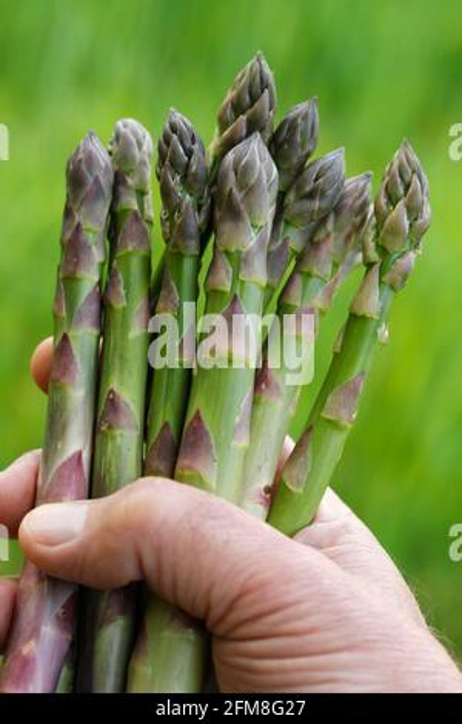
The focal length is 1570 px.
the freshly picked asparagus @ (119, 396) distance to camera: 45 cm
